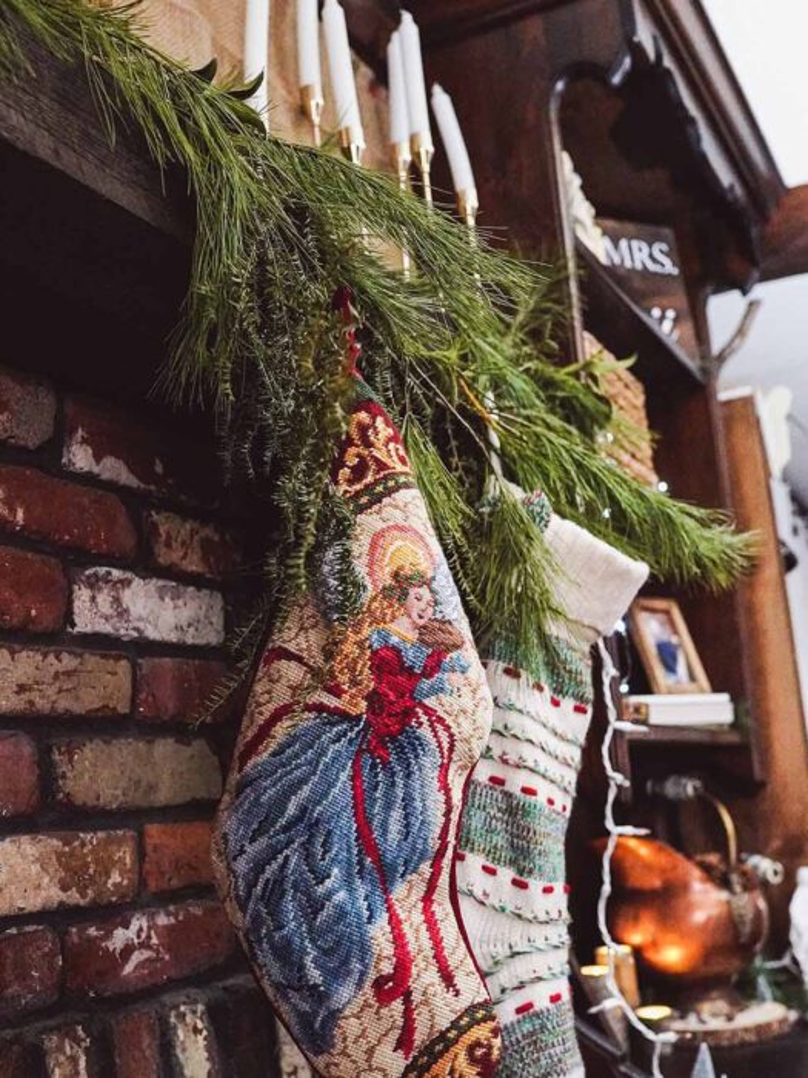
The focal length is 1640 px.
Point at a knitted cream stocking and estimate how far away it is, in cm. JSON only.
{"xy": [534, 806], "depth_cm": 143.0}
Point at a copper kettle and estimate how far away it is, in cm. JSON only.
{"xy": [687, 909], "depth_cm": 201.9}
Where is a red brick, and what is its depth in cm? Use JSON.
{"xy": [146, 947], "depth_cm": 134.5}
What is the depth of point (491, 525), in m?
1.459
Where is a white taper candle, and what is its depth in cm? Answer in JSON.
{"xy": [414, 80], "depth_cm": 170.6}
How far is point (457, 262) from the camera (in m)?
1.374
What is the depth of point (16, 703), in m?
1.278
